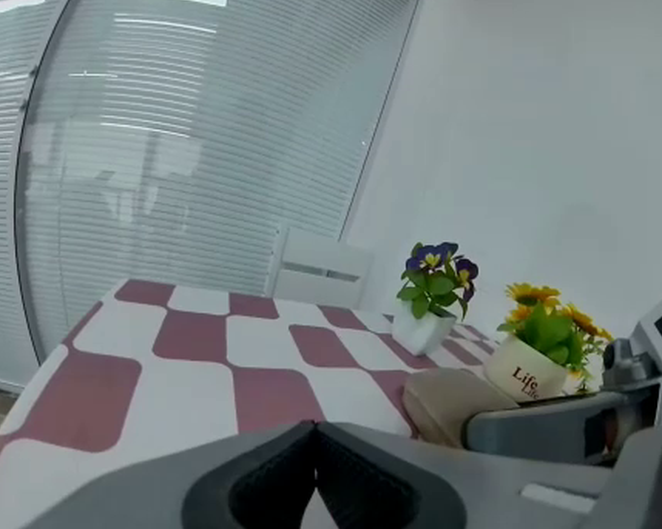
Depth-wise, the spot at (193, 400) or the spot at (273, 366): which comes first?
the spot at (193, 400)
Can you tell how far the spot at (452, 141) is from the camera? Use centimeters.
81.5 centimetres
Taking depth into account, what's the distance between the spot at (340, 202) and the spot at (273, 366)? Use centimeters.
69.4 centimetres
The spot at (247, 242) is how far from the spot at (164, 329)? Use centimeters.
56.1 centimetres
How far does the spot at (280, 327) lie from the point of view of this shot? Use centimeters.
25.5 centimetres
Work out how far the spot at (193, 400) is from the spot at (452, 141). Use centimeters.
104.9 centimetres
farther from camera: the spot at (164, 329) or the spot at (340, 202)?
the spot at (340, 202)
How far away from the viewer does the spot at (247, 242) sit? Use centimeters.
71.5 centimetres
